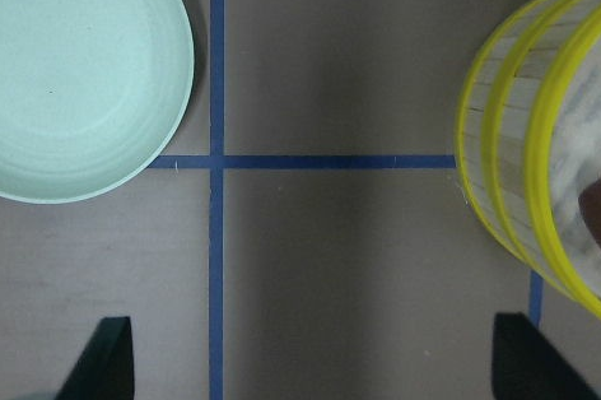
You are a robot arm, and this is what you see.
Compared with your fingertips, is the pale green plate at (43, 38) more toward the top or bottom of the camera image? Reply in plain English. The pale green plate at (43, 38) is nearer the top of the camera image than the fingertips.
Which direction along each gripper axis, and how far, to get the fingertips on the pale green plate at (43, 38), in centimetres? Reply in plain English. Shift 16.8cm left, 8.6cm up and 26.7cm forward.
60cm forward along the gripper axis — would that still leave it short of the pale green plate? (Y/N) N
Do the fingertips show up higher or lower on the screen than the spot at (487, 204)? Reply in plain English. The fingertips are lower in the camera image.
